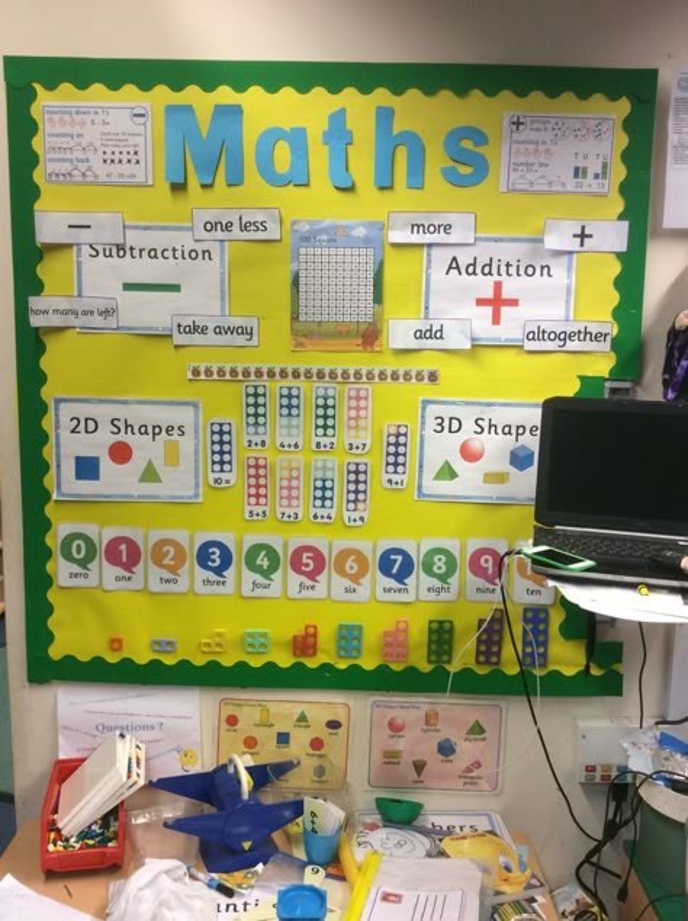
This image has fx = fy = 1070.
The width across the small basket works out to 0.16 metres.
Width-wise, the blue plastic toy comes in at 0.27 metres.
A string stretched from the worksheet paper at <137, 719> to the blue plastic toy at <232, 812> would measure 0.29 metres.
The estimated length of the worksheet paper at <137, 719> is 0.27 metres.
